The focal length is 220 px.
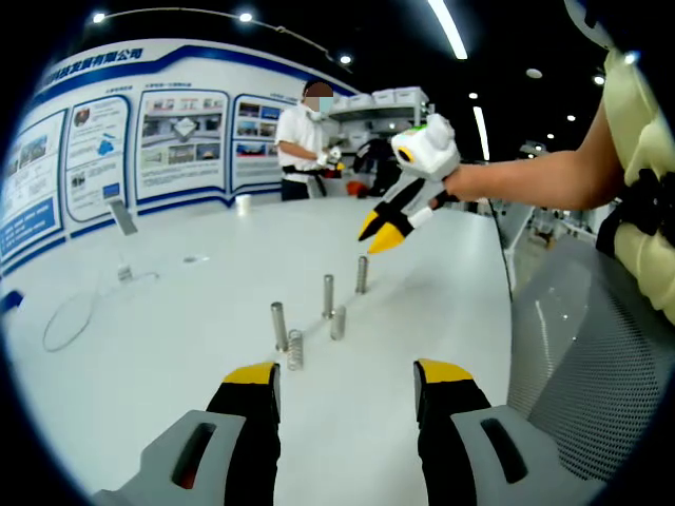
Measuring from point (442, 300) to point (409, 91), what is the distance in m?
2.577

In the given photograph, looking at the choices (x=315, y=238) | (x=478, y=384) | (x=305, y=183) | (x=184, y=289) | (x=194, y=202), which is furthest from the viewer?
(x=194, y=202)

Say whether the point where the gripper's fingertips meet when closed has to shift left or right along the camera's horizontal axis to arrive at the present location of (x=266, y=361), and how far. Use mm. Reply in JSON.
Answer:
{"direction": "left", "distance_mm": 83}

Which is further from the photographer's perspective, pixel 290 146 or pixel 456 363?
pixel 290 146

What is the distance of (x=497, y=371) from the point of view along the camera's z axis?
0.182m

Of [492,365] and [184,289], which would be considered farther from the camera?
[184,289]

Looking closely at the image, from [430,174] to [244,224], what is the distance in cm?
68.8

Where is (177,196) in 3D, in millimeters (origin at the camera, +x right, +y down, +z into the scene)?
(-1555, -585, 1626)

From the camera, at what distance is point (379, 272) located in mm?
422

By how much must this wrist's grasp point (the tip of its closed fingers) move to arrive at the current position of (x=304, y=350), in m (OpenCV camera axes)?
(-0.045, 0.041, 0.110)

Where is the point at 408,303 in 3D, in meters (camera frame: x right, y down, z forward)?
(0.100, 0.067, 0.323)

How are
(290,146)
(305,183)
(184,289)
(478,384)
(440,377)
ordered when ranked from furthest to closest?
(305,183) → (290,146) → (184,289) → (478,384) → (440,377)

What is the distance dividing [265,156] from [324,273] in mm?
2401

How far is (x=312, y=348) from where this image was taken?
229 millimetres

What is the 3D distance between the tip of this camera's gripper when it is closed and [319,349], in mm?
123

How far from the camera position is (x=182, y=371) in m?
0.166

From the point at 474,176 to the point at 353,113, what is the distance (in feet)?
9.316

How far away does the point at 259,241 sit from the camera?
56.4 cm

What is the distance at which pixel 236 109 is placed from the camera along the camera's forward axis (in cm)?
176.7

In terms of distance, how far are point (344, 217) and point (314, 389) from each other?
0.773m

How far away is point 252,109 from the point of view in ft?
6.267

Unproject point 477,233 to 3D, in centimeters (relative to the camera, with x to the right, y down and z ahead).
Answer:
(56.5, -10.6, 81.5)

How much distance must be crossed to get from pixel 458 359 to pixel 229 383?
230 mm

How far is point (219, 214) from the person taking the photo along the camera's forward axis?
0.921 metres

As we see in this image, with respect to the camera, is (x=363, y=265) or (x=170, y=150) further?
(x=170, y=150)

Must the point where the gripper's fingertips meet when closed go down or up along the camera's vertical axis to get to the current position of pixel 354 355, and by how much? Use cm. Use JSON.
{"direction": "down", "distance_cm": 4.5}

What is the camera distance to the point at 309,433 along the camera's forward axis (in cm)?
13.4
